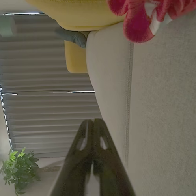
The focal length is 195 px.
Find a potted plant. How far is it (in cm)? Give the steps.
Position in the image: (19, 169)
Opposite edges: (4, 181), (34, 157)
Apparent span = √((34 − 4)² + (181 − 157)²) = 38 px
Actual span ≈ 69.3 cm
Depth = focal length × actual span ÷ apparent span = 195 × 69.3 ÷ 38 = 355.6 cm
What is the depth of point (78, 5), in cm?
50.7
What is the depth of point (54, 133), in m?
4.295
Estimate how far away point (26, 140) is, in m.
4.325
